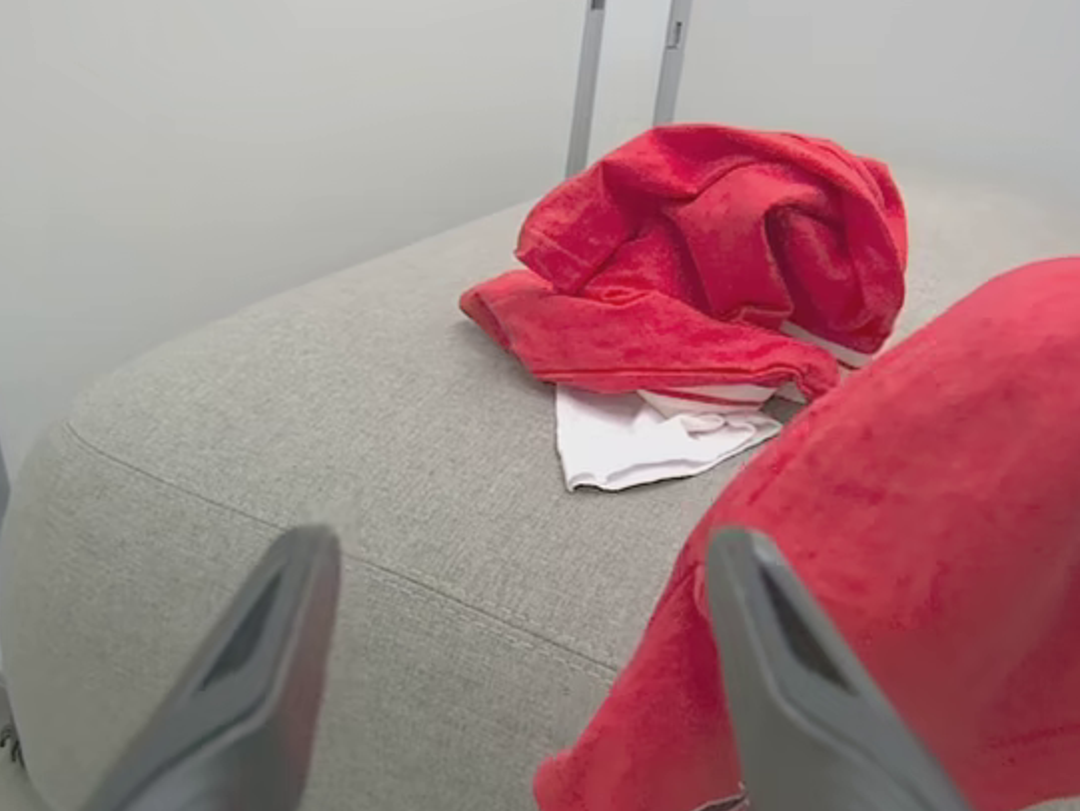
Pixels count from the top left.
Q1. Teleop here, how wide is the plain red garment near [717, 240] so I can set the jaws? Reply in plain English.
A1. Around 0.172 m, I'd say.

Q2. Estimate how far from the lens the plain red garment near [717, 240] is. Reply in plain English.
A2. Roughly 0.429 m from the viewpoint.

